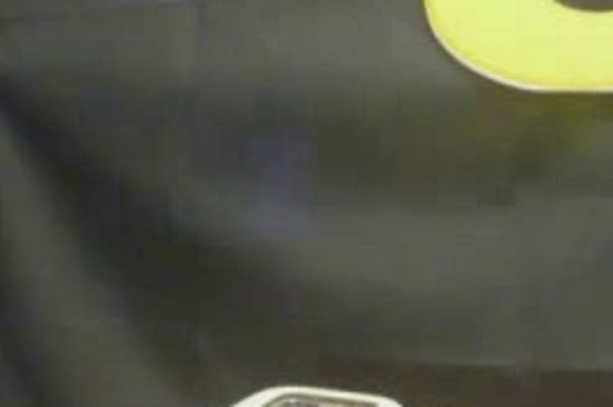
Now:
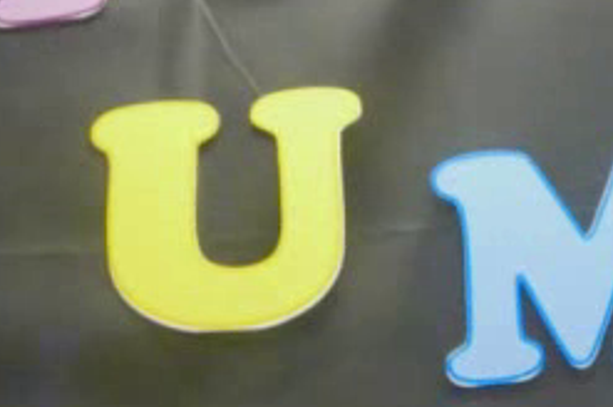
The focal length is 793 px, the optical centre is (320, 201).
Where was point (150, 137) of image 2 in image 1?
out of view
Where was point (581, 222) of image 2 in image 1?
out of view
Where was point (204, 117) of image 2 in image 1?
out of view
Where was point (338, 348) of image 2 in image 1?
out of view
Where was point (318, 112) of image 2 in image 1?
out of view
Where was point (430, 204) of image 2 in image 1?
out of view
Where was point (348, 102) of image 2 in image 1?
out of view
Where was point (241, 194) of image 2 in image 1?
out of view
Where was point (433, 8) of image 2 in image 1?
out of view
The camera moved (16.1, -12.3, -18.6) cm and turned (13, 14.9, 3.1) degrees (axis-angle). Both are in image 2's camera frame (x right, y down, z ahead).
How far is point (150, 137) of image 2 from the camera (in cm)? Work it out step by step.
Same point in image 1: out of view, so can't triangulate
Depth by eye ≈ 102.4 cm
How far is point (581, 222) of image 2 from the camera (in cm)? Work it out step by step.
Same point in image 1: out of view, so can't triangulate
Depth by eye ≈ 96.8 cm
